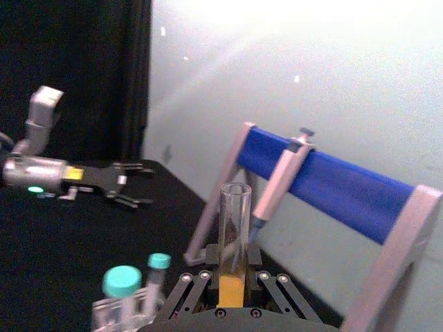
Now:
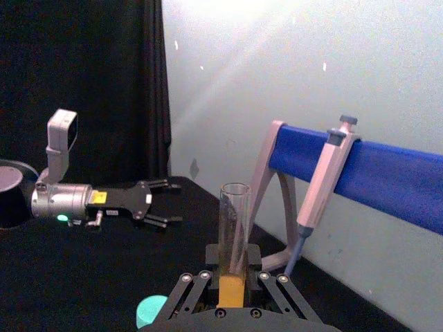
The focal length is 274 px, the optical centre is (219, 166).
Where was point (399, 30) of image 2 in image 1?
[359, 60]
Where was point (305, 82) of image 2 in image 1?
[278, 90]
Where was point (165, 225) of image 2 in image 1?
[136, 206]
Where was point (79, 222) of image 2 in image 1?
[52, 195]
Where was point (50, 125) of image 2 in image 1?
[33, 100]
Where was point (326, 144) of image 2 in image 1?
[285, 150]
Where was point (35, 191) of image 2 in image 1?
[11, 161]
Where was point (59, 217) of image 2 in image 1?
[33, 189]
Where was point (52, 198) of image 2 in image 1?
[27, 169]
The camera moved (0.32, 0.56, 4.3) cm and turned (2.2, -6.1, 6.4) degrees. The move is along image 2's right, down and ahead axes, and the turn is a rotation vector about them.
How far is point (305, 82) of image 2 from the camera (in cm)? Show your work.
In image 1: (278, 90)
Lens distortion: small
Corrected for the turn = (278, 90) rotated by (-2.2, 6.1, -6.4) degrees = (300, 91)
Disparity in y = 91 - 82 = 9 px, too small to triangulate
Depth by eye ≈ 50.0 cm
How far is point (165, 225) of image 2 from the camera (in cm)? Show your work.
In image 1: (136, 206)
Lens distortion: small
Corrected for the turn = (136, 206) rotated by (-2.2, 6.1, -6.4) degrees = (172, 223)
Disparity in x = 172 - 165 = 7 px, too small to triangulate
Depth by eye ≈ 41.8 cm
